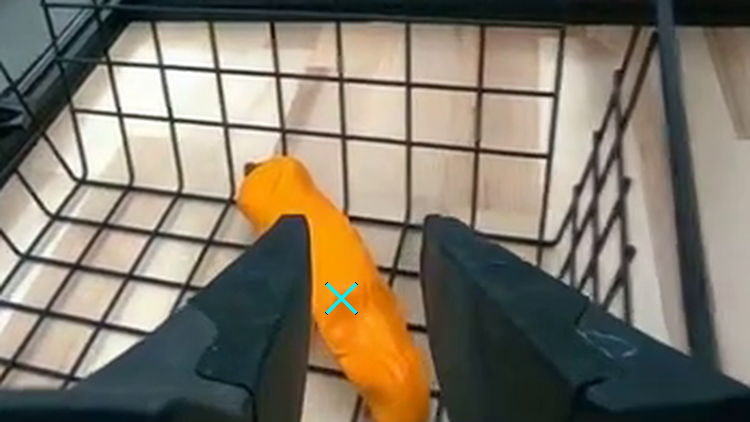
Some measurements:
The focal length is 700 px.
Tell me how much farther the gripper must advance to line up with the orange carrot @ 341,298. About 0.113 meters
